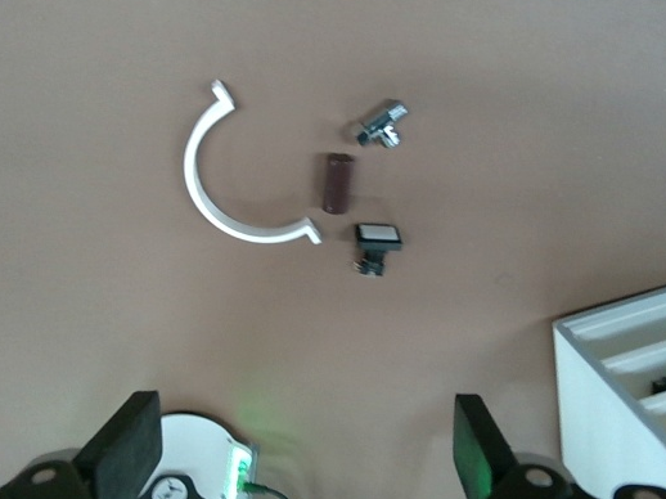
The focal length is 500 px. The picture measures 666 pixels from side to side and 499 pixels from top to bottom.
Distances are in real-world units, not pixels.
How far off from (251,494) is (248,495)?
0.019 meters

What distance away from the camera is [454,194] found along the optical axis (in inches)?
22.61

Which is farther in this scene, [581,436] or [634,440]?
[581,436]

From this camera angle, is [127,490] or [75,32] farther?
[75,32]

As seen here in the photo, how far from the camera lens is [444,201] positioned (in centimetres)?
57.6

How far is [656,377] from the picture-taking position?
625 mm

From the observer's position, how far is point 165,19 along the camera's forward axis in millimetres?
457

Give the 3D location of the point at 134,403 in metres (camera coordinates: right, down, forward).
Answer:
(-0.059, 0.046, 0.150)

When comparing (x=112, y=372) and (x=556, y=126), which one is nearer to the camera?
(x=556, y=126)

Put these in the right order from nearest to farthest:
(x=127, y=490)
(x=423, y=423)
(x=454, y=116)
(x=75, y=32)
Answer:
(x=127, y=490) < (x=75, y=32) < (x=454, y=116) < (x=423, y=423)

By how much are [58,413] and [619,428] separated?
69.6cm

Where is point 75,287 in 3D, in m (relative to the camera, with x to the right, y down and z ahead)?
(-0.299, 0.044, 0.579)

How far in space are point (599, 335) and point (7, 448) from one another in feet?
2.672

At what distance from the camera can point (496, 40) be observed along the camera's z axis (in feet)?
1.630

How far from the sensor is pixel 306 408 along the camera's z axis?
706 mm

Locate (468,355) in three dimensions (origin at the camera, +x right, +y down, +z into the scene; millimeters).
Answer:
(188, 147, 693)

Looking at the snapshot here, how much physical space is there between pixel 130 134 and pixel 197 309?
22.1 centimetres

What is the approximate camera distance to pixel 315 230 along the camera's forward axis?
556mm

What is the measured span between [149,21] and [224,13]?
69 millimetres

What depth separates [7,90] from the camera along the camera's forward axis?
47.2 cm

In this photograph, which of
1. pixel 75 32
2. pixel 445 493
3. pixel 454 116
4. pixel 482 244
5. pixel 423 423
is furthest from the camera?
pixel 445 493

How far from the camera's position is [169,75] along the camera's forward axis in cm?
48.0

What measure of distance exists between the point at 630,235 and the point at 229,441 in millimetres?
600
